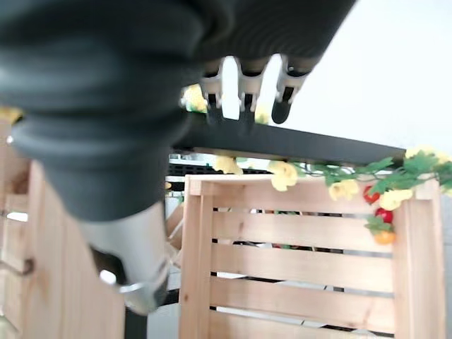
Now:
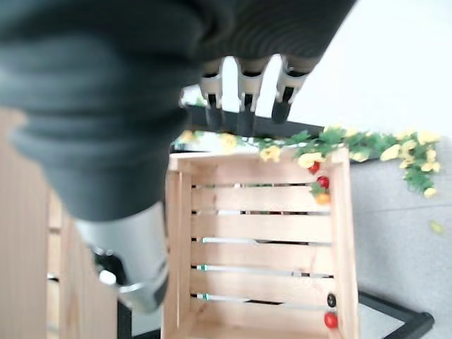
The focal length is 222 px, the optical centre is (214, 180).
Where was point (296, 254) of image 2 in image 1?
[345, 304]
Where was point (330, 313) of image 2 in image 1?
out of view
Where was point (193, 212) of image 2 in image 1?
[213, 240]
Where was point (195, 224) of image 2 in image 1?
[216, 255]
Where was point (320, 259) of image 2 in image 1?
[378, 313]
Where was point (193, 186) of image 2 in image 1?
[214, 210]
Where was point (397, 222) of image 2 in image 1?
out of view
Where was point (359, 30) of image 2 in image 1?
[410, 26]
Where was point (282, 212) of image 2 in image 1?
[325, 249]
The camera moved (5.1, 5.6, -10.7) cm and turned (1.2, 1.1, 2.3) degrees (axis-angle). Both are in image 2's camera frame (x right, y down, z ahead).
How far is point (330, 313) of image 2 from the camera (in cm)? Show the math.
In image 1: out of view, so can't triangulate
Depth by eye ~ 48.2 cm
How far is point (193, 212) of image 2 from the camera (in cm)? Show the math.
In image 1: (213, 240)
Lens distortion: small
With the camera's turn undone = (213, 240) rotated by (-1.2, -1.1, -2.3) degrees = (211, 245)
Parallax in y = 245 - 212 = 33 px
Pixels from centre = 245 - 180 = 65 px
Depth = (focal length * move down - pixels from centre * move ahead) / parallax = (222 * 5.6 - 65 * (-10.7)) / 33 = (1243.2 - (-695.5)) / 33 = 1938.7 / 33 = 58.7 cm
